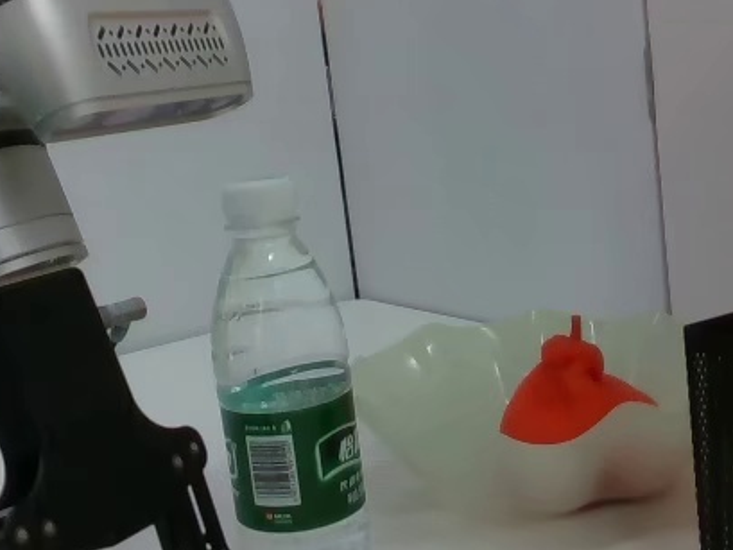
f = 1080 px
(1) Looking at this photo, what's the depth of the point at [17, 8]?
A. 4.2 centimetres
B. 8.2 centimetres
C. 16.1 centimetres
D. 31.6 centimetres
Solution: D. 31.6 centimetres
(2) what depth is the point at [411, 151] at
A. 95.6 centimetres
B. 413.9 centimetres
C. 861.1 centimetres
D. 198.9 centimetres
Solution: A. 95.6 centimetres
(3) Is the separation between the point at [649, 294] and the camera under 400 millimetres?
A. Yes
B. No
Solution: B. No
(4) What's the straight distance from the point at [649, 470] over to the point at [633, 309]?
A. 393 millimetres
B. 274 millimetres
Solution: B. 274 millimetres
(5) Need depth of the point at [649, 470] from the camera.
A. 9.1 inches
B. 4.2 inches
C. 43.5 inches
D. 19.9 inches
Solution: D. 19.9 inches
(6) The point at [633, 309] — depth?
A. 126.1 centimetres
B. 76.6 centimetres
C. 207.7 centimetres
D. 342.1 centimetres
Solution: B. 76.6 centimetres
